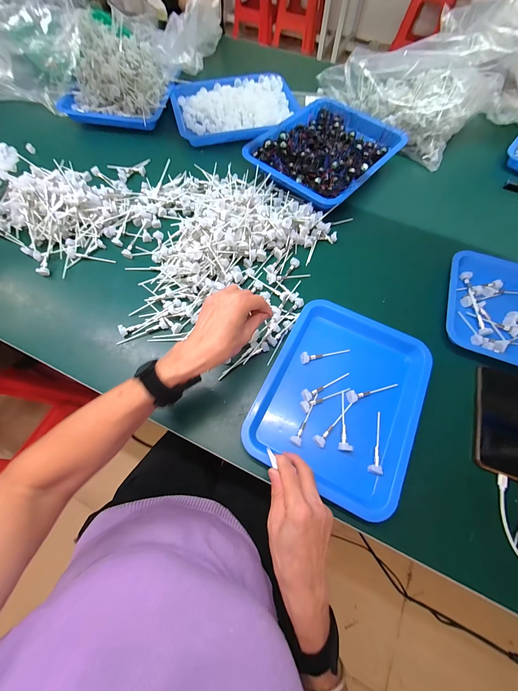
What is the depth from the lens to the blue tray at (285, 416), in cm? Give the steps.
Edge pixels: (411, 336), (325, 499)
Actual size across the line of sight ≈ 28.4 cm
Size in pixels = √((411 - 325)² + (499 - 336)²) = 184 px
Focal length ≈ 260 px
Depth = focal length · actual size / size in pixels = 260 · 28.4 / 184 = 40.1 cm
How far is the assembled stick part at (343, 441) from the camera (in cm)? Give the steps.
Edge pixels: (343, 392), (343, 451)
Actual size across the line of sight ≈ 8.9 cm
Size in pixels = 451 - 392 = 59 px
Depth = focal length · actual size / size in pixels = 260 · 8.9 / 59 = 39.2 cm
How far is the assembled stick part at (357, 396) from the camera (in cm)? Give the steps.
Edge pixels: (348, 402), (397, 383)
Actual size across the line of sight ≈ 8.3 cm
Size in pixels = √((397 - 348)² + (402 - 383)²) = 53 px
Depth = focal length · actual size / size in pixels = 260 · 8.3 / 53 = 40.7 cm
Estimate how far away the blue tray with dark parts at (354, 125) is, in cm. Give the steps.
Edge pixels: (242, 155), (406, 138)
Actual size across the line of sight ≈ 37.9 cm
Size in pixels = √((406 - 242)² + (155 - 138)²) = 165 px
Depth = focal length · actual size / size in pixels = 260 · 37.9 / 165 = 59.7 cm
